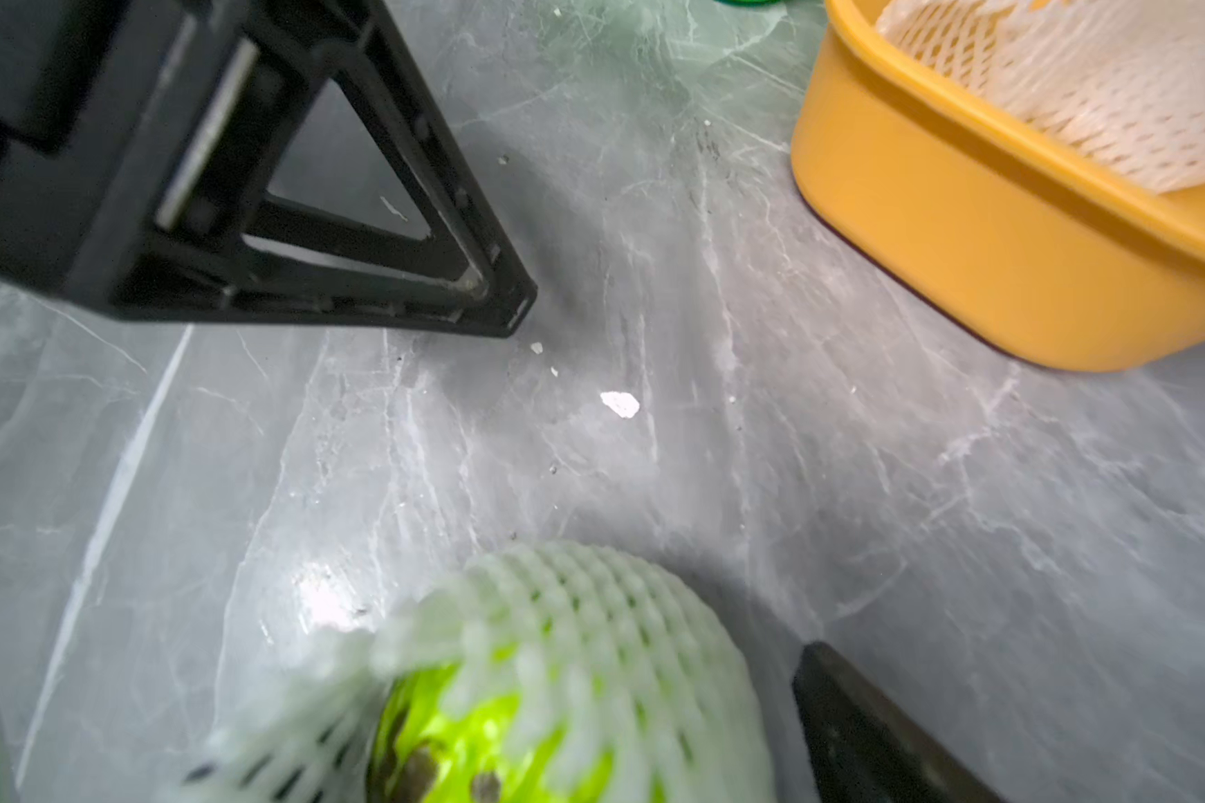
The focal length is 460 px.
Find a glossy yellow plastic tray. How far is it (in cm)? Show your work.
Location: (1064, 261)
Opposite edges: (938, 306), (1038, 133)
Size in the image = sqrt((1038 - 938)^2 + (306 - 133)^2) = 200 px
Actual size ≈ 5.8 cm
Depth = focal length * actual size / size in the image = 460 * 5.8 / 200 = 13.3 cm
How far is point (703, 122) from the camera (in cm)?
21.2
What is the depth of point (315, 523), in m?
0.146
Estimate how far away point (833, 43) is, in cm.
14.0
